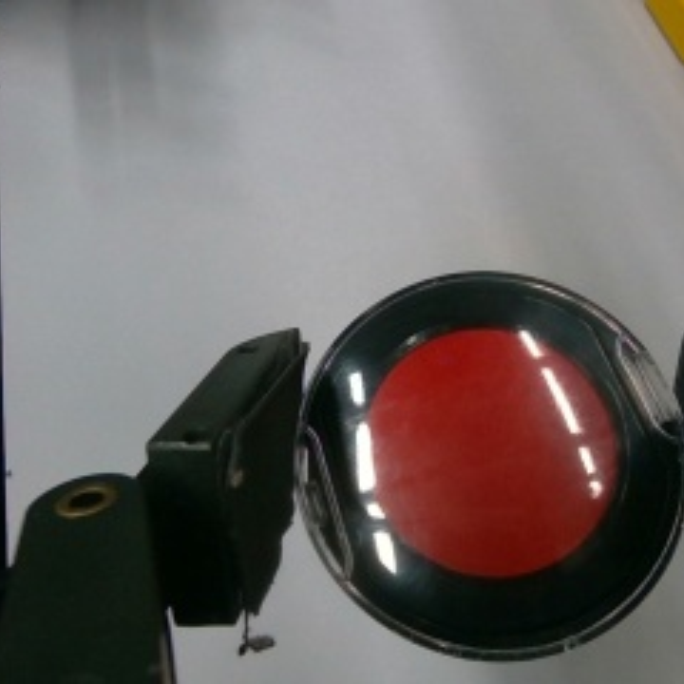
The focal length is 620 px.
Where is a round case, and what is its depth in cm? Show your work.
Position in the image: (494, 463)
Edge pixels: (297, 465), (682, 465)
Size in the image = 682 - 297 = 385 px
Real size ≈ 5.0 cm
Distance from the camera = focal length * real size / size in the image = 620 * 5.0 / 385 = 8.1 cm
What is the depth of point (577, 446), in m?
0.079
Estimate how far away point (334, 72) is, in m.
0.320
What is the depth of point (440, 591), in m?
0.073
